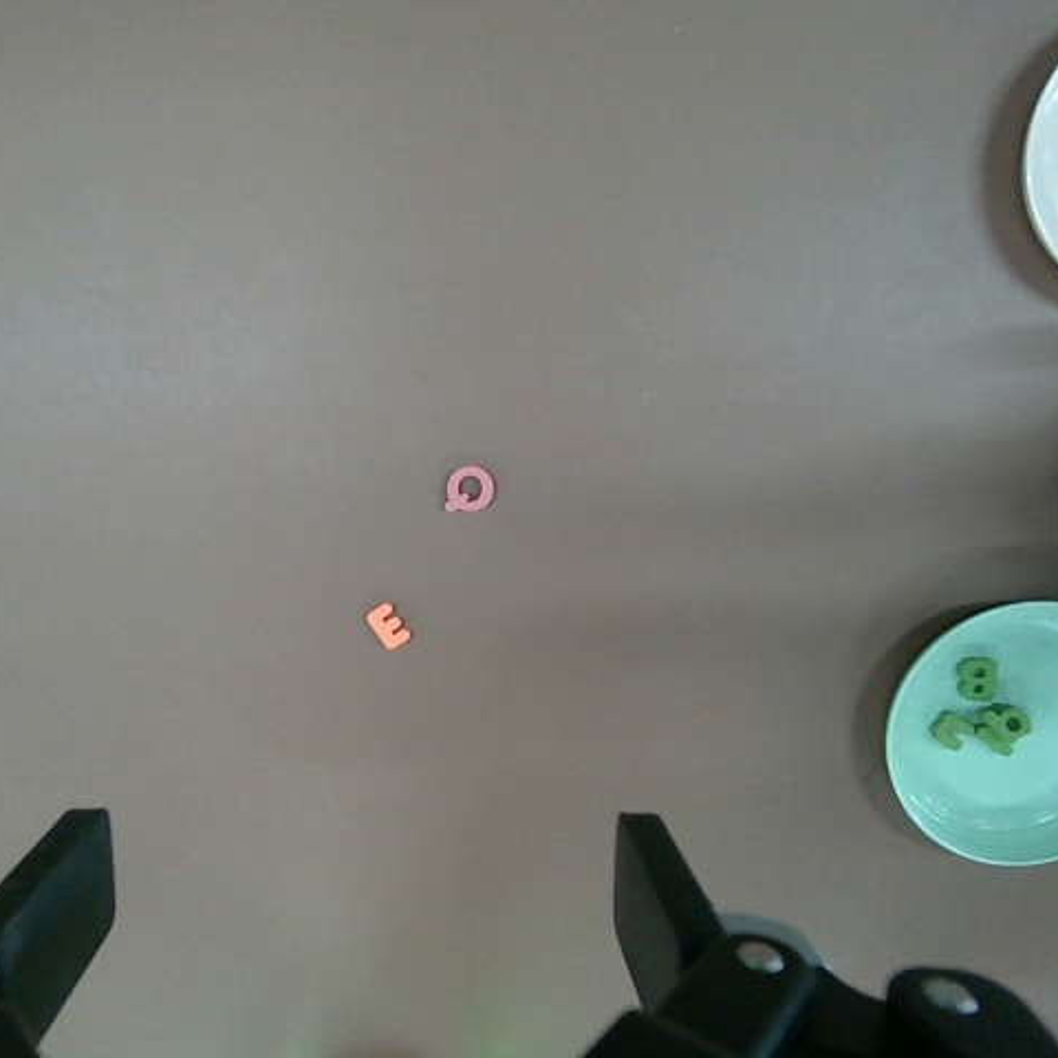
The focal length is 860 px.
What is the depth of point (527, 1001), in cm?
68.3
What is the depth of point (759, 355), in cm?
59.9
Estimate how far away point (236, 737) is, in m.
0.655
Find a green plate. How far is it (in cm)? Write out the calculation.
Location: (1034, 805)
Edges: (1000, 607), (1000, 862)
Size in pixels = 862 - 607 = 255 px
Actual size ≈ 19.3 cm
Distance = focal length * actual size / size in pixels = 860 * 19.3 / 255 = 65.1 cm
